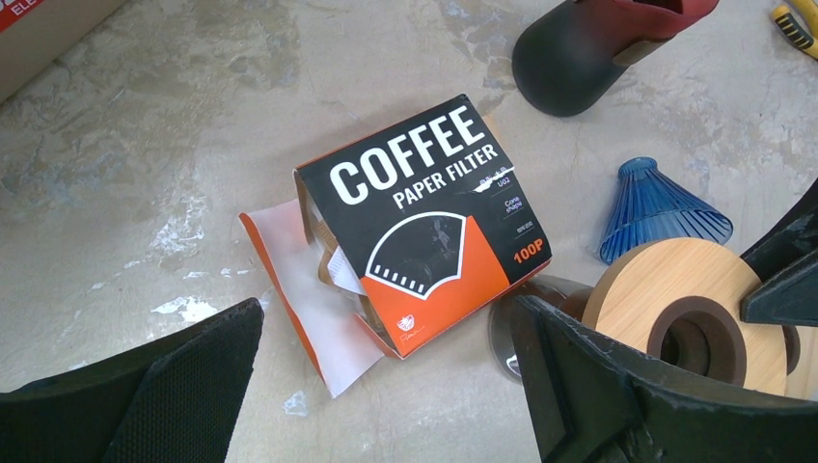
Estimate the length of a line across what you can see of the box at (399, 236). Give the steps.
Physical size ≈ 13.0 cm
Endpoints: (353, 143), (445, 329)
Apparent size = √((445 − 353)² + (329 − 143)²) = 208 px
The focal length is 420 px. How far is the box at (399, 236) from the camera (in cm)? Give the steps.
Depth = focal length × physical size ÷ apparent size = 420 × 13.0 ÷ 208 = 26.2 cm
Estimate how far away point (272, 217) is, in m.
0.278
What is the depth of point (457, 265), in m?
0.267
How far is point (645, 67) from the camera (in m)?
0.411
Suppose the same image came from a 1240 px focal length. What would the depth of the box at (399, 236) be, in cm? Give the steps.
Depth = focal length × physical size ÷ apparent size = 1240 × 13.0 ÷ 208 = 77.5 cm
